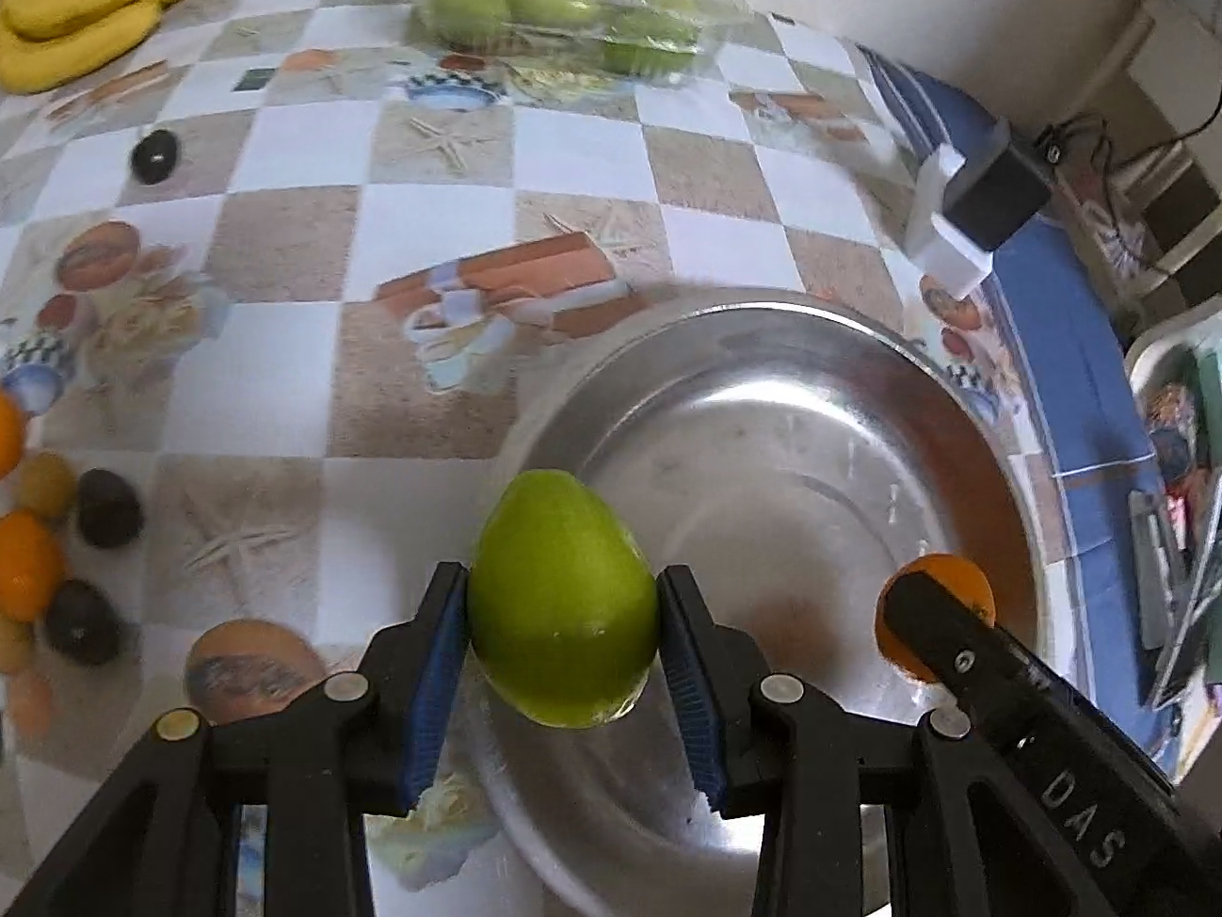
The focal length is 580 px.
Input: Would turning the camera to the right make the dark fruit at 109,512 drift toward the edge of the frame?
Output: Yes.
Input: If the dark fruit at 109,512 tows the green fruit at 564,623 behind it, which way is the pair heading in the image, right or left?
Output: Left.
